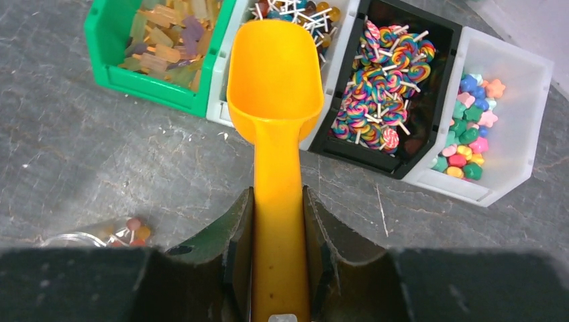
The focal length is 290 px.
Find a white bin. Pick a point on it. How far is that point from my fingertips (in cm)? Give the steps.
Where the fingertips would meet: pixel (280, 194), depth ≈ 15.0 cm
White bin: pixel (488, 57), depth ≈ 34.3 cm
Ahead = object depth − fingertip depth = 34.3 − 15.0 = 19.3 cm
Right of the fingertips ≈ 24.7 cm
Down from the fingertips ≈ -14.2 cm
Distance = √(ahead² + right² + down²) = √(19.3² + 24.7² + (-14.2)²) = 34.4 cm
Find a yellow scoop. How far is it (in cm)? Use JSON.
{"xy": [275, 96], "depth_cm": 16.5}
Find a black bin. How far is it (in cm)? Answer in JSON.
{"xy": [388, 13], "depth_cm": 32.1}
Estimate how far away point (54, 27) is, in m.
0.332
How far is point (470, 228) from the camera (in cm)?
39.0
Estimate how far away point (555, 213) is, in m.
0.411
